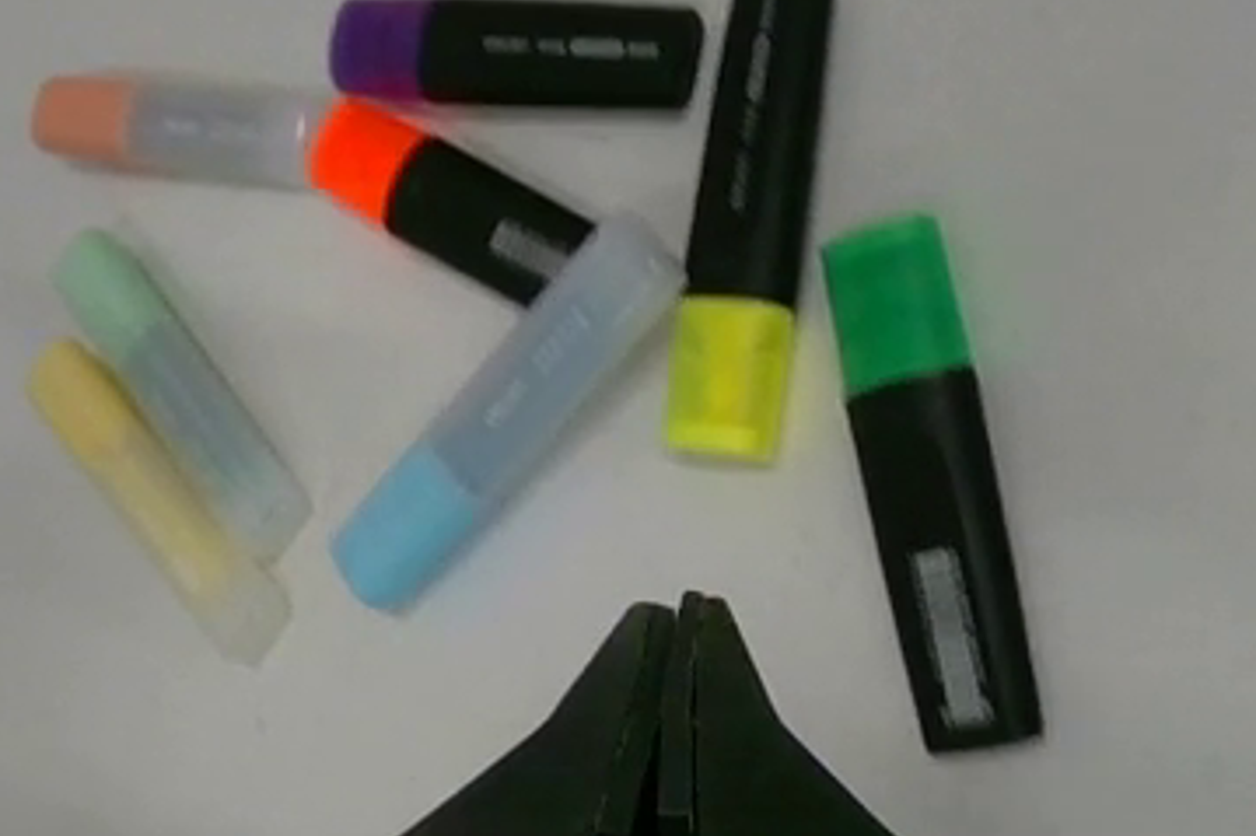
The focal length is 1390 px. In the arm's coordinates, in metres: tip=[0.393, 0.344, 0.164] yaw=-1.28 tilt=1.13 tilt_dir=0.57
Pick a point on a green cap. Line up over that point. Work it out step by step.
Green cap: pixel (890, 292)
Going straight down, the gripper lands at: (1061, 656)
Error right in the picture ≈ -0.024 m
Error up in the picture ≈ 0.070 m
Picture right, in the arm's axes = (cos(yaw), sin(yaw)) = (cos(-1.28), sin(-1.28)) = (0.287, -0.958)
Picture up, in the arm's axes = (-sin(yaw), cos(yaw)) = (0.958, 0.287)
Move = error right * picture right + error up * picture up = -0.024 * (0.287, -0.958) + 0.070 * (0.958, 0.287) = (0.060, 0.043) m
Target = tip + move = (0.393, 0.344) + (0.060, 0.043) = (0.453, 0.387) m
Length of the move = sqrt(0.060^2 + 0.043^2) = 0.074 m
Lined up before moving (within 0.02 m)? 0.074 >= 0.02, so no
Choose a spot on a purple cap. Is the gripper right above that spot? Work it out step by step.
Purple cap: pixel (379, 29)
Going straight down, the gripper lands at: (1061, 656)
Error right in the picture ≈ -0.157 m
Error up in the picture ≈ 0.158 m
Picture right, in the arm's axes = (cos(yaw), sin(yaw)) = (cos(-1.28), sin(-1.28)) = (0.287, -0.958)
Picture up, in the arm's axes = (-sin(yaw), cos(yaw)) = (0.958, 0.287)
Move = error right * picture right + error up * picture up = -0.157 * (0.287, -0.958) + 0.158 * (0.958, 0.287) = (0.106, 0.196) m
Target = tip + move = (0.393, 0.344) + (0.106, 0.196) = (0.499, 0.540) m
Length of the move = sqrt(0.106^2 + 0.196^2) = 0.223 m
Lined up (within 0.02 m)? 0.223 >= 0.02, so no
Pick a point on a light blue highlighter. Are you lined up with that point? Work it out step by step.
Light blue highlighter: pixel (621, 285)
Going straight down, the gripper lands at: (1061, 656)
Error right in the picture ≈ -0.080 m
Error up in the picture ≈ 0.078 m
Picture right, in the arm's axes = (cos(yaw), sin(yaw)) = (cos(-1.28), sin(-1.28)) = (0.287, -0.958)
Picture up, in the arm's axes = (-sin(yaw), cos(yaw)) = (0.958, 0.287)
Move = error right * picture right + error up * picture up = -0.080 * (0.287, -0.958) + 0.078 * (0.958, 0.287) = (0.052, 0.099) m
Target = tip + move = (0.393, 0.344) + (0.052, 0.099) = (0.445, 0.443) m
Length of the move = sqrt(0.052^2 + 0.099^2) = 0.112 m
Lined up (within 0.02 m)? 0.112 >= 0.02, so no
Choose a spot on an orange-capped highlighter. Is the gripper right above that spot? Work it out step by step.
Orange-capped highlighter: pixel (411, 180)
Going straight down, the gripper lands at: (1061, 656)
Error right in the picture ≈ -0.147 m
Error up in the picture ≈ 0.117 m
Picture right, in the arm's axes = (cos(yaw), sin(yaw)) = (cos(-1.28), sin(-1.28)) = (0.287, -0.958)
Picture up, in the arm's axes = (-sin(yaw), cos(yaw)) = (0.958, 0.287)
Move = error right * picture right + error up * picture up = -0.147 * (0.287, -0.958) + 0.117 * (0.958, 0.287) = (0.070, 0.174) m
Target = tip + move = (0.393, 0.344) + (0.070, 0.174) = (0.463, 0.518) m
Length of the move = sqrt(0.070^2 + 0.174^2) = 0.188 m
Lined up (within 0.02 m)? 0.188 >= 0.02, so no
